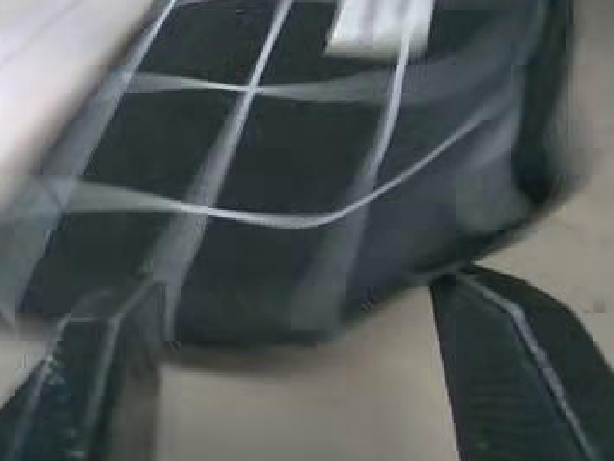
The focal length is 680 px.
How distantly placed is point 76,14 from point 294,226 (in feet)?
0.53

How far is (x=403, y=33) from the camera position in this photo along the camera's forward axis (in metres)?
0.16

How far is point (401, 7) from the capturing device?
16.9 cm

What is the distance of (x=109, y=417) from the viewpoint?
0.06m

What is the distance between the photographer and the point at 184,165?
14.9 cm

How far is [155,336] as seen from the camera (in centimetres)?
8.4

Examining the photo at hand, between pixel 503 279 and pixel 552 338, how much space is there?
16 millimetres

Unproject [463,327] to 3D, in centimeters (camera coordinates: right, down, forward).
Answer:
(2.0, 1.3, 9.0)

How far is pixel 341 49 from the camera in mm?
164

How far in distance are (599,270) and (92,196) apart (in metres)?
0.11

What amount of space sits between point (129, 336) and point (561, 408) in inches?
1.76

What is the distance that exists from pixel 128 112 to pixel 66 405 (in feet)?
0.38

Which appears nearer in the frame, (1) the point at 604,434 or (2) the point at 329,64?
(1) the point at 604,434

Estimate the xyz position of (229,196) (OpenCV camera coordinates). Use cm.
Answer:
(-1.6, -0.7, 13.9)

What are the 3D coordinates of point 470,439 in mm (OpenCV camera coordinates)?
(20, 26, 86)

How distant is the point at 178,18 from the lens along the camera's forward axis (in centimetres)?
18.8

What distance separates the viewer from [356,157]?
0.14m

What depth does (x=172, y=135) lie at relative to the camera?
0.16 metres

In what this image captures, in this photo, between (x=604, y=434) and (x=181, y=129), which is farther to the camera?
(x=181, y=129)
